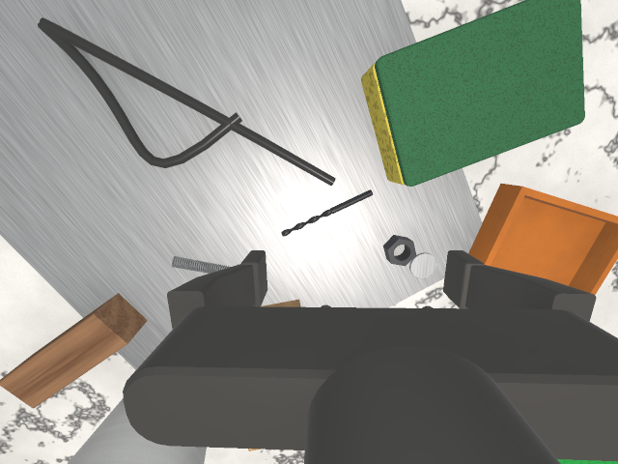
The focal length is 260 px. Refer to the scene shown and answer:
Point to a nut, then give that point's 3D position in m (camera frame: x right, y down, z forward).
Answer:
(402, 256), at (0.069, 0.018, 0.196)

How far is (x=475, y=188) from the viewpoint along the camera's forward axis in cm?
19.0

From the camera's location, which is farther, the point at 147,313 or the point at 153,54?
the point at 147,313

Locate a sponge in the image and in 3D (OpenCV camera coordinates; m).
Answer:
[477,90], at (0.089, -0.075, 0.139)

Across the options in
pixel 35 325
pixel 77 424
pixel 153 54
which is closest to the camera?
pixel 153 54

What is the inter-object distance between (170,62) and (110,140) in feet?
0.198

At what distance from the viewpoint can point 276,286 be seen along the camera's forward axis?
19.9 centimetres

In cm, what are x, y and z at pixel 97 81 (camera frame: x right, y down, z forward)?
(-12.0, -8.5, 14.8)

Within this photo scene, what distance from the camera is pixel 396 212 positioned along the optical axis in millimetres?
190

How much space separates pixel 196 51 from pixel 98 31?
5.3 cm

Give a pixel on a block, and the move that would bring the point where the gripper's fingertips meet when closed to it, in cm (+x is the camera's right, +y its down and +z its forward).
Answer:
(74, 352), offset (-17.8, 5.6, 2.5)

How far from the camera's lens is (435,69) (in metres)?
0.135

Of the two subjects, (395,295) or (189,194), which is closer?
(189,194)

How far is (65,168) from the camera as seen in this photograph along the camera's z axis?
16.5 cm

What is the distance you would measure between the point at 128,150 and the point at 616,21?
31.8 cm

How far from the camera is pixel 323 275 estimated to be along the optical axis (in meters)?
0.200

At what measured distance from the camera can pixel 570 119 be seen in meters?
0.147

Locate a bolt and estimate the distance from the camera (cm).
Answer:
(196, 265), 18.0 cm

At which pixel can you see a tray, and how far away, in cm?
(547, 238), 20.3 cm

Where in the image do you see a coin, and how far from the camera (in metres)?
[423,265], 0.202 metres

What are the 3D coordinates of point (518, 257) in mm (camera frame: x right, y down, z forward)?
(163, 20, 205)

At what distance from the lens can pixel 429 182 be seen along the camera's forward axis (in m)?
0.186

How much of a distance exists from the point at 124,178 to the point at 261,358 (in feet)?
0.537
